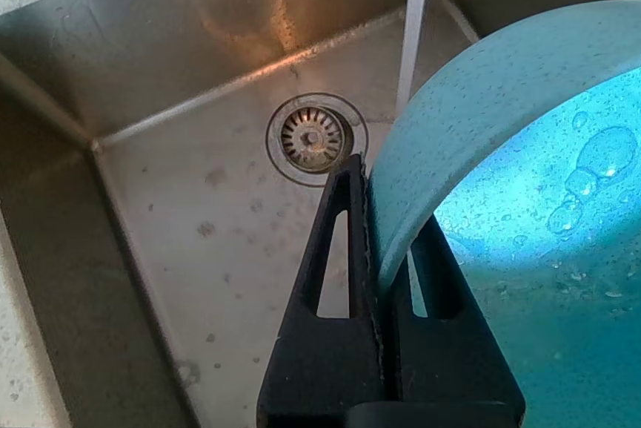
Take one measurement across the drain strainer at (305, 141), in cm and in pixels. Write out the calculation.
True size ≈ 12.2 cm
Opposite edges: (275, 165), (353, 106)
Size in the image = √((353 − 275)² + (165 − 106)²) = 98 px
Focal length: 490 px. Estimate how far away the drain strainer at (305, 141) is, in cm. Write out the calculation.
Depth = focal length × true size / size in the image = 490 × 12.2 / 98 = 61.0 cm
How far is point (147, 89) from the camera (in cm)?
52.4
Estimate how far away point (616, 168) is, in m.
0.146
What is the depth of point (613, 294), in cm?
15.0
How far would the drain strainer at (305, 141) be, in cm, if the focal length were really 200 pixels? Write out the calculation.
Depth = focal length × true size / size in the image = 200 × 12.2 / 98 = 24.9 cm
